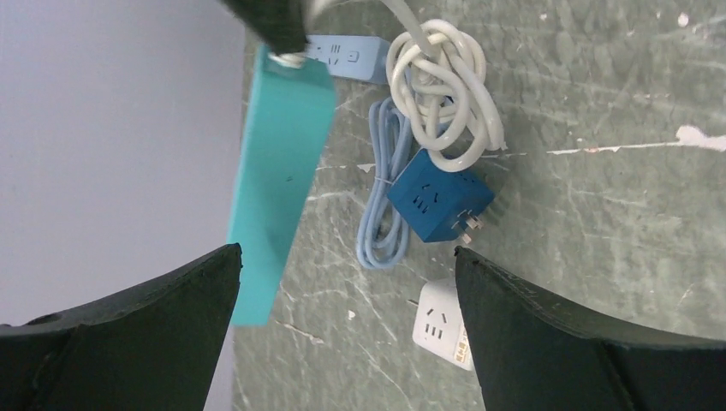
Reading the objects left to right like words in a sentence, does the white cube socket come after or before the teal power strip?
After
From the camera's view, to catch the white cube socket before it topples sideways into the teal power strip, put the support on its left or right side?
Left
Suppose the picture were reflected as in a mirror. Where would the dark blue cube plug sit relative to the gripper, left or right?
Left
